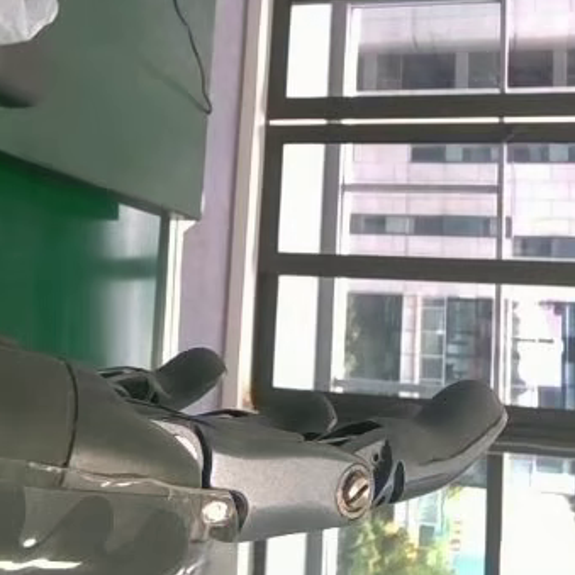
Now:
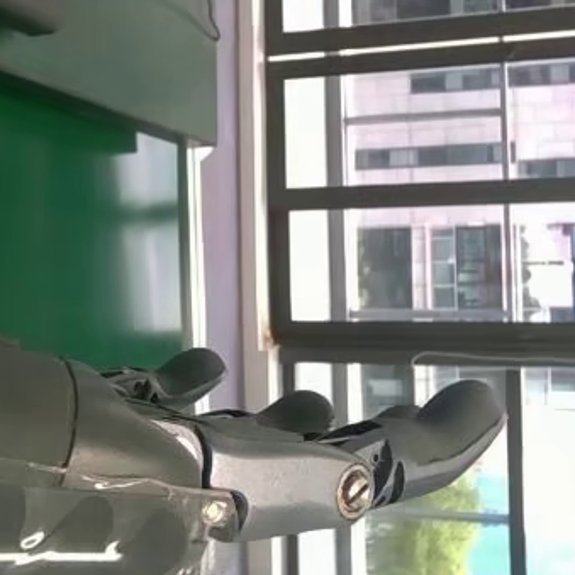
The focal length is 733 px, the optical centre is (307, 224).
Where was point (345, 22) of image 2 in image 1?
[349, 91]
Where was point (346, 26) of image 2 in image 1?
[350, 95]
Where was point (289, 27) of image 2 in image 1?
[292, 93]
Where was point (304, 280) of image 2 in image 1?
[289, 344]
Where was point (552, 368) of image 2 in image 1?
[536, 456]
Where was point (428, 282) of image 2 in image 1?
[416, 352]
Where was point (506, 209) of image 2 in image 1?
[497, 286]
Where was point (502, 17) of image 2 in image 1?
[504, 97]
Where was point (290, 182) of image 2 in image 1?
[282, 245]
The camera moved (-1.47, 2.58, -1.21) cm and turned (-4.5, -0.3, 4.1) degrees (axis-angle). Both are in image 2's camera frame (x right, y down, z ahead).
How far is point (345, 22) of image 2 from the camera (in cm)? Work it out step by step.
Same point in image 1: (349, 91)
Lens distortion: small
Without the rotation = (349, 91) rotated by (4.5, 0.3, -4.1) degrees = (342, 28)
Parallax in y = 28 - 22 = 6 px, too small to triangulate
Estimated depth ≈ 293.0 cm
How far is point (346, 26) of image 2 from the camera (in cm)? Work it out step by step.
Same point in image 1: (350, 95)
Lens distortion: small
Without the rotation = (350, 95) rotated by (4.5, 0.3, -4.1) degrees = (343, 32)
Parallax in y = 32 - 26 = 6 px, too small to triangulate
Estimated depth ≈ 292.9 cm
